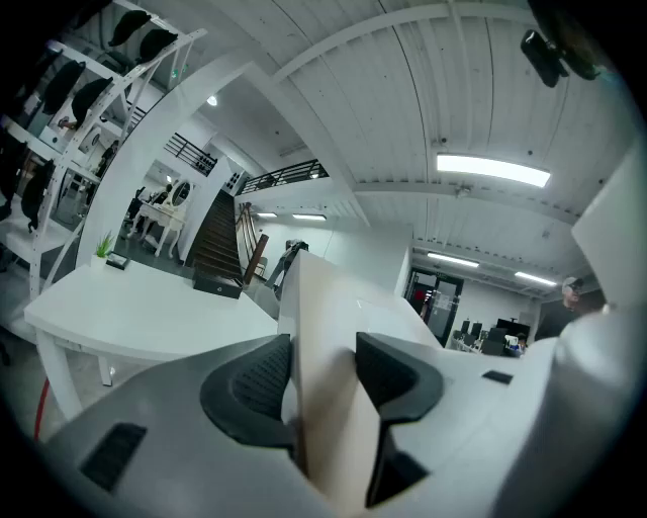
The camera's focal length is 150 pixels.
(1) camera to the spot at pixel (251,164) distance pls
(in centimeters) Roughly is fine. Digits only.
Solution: 668
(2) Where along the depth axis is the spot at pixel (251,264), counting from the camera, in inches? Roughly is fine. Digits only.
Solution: 138
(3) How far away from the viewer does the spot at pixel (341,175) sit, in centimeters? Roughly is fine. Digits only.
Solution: 230
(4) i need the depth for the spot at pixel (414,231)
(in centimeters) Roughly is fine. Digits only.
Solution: 347
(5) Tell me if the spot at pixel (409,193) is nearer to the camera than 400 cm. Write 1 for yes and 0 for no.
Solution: 1
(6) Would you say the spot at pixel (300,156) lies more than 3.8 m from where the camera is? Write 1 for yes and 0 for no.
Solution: 1
